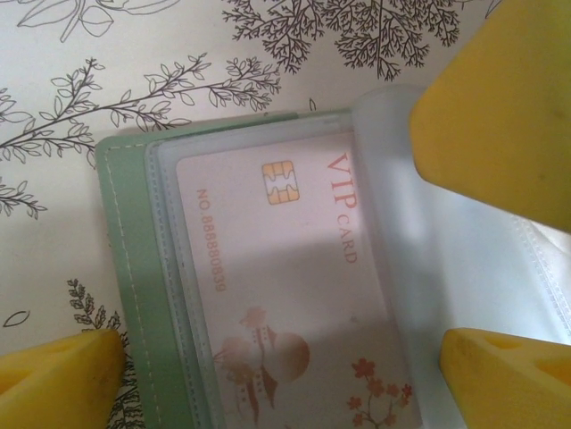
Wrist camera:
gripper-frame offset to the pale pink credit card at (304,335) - 0.2 centimeters right, 0.3 centimeters up, 0.0 centimeters back.
